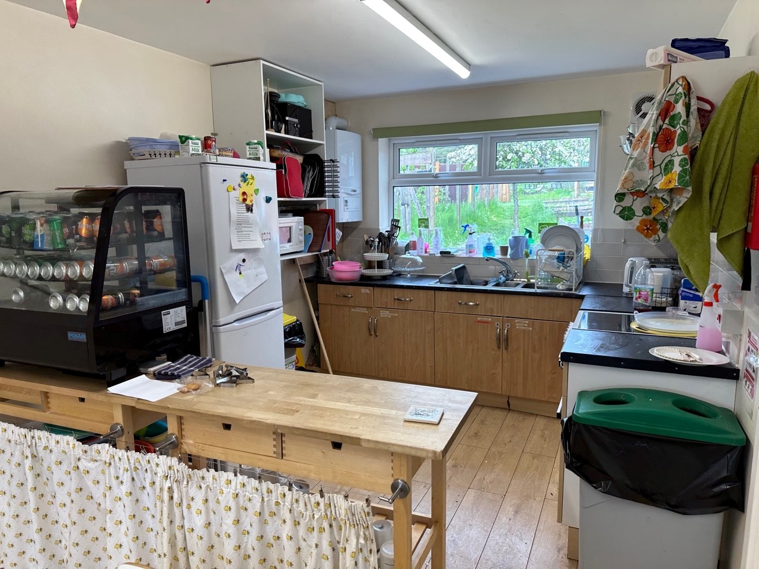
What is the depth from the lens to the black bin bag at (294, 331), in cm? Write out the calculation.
Edges: (296, 319), (296, 348)
Physical size across the view ≈ 19.4 cm
Size in the image = 348 - 319 = 29 px
Focal length ≈ 530 px
Depth = focal length * physical size / size in the image = 530 * 19.4 / 29 = 354.6 cm
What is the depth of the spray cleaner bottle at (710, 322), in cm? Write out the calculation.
Edges: (713, 283), (713, 352)
Physical size across the view ≈ 28.3 cm
Size in the image = 352 - 283 = 69 px
Depth = focal length * physical size / size in the image = 530 * 28.3 / 69 = 217.4 cm
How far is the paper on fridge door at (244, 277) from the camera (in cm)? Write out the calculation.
Edges: (233, 256), (251, 293)
Physical size across the view ≈ 21.8 cm
Size in the image = sqrt((251 - 233)^2 + (293 - 256)^2) = 41 px
Depth = focal length * physical size / size in the image = 530 * 21.8 / 41 = 281.8 cm
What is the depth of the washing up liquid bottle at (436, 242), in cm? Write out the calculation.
Edges: (438, 227), (435, 254)
Physical size across the view ≈ 24.5 cm
Size in the image = sqrt((438 - 435)^2 + (254 - 227)^2) = 27 px
Depth = focal length * physical size / size in the image = 530 * 24.5 / 27 = 480.9 cm
